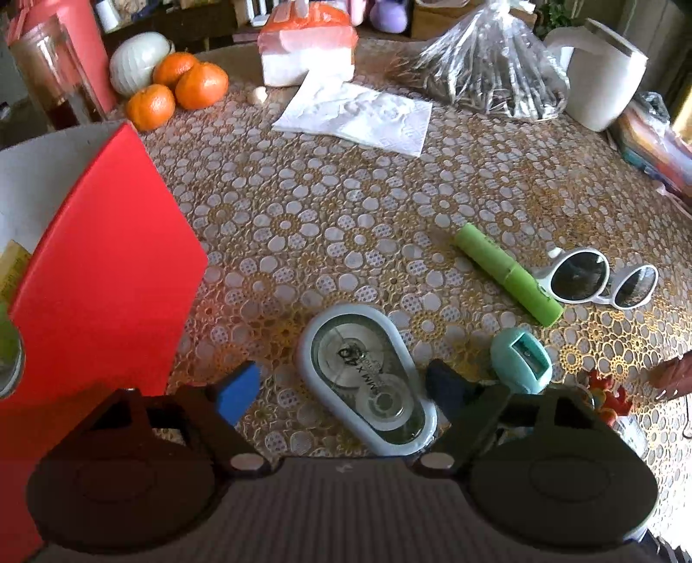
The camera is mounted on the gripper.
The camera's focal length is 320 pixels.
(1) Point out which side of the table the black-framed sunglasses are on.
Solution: The sunglasses are on the right side of the table, but their frames are white, not black.
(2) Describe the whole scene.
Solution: A gripper reaches over a table covered with a lacy, flower-patterned cloth, with a grey oval dispenser between its jaws. Nearby are a green cylinder, white sunglasses and a small teal object, with a large red container on the left. Orange fruits, a napkin, a clear plastic bag and a white jug sit towards the back.
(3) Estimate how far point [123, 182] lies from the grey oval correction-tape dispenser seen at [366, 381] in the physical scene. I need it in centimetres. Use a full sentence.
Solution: A straight line from the grey oval correction-tape dispenser seen at [366, 381] to point [123, 182] would be 13cm long.
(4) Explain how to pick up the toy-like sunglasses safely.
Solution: Grip them gently by the frame edges rather than the dark lenses, so the lenses don't get scratched or pushed out.
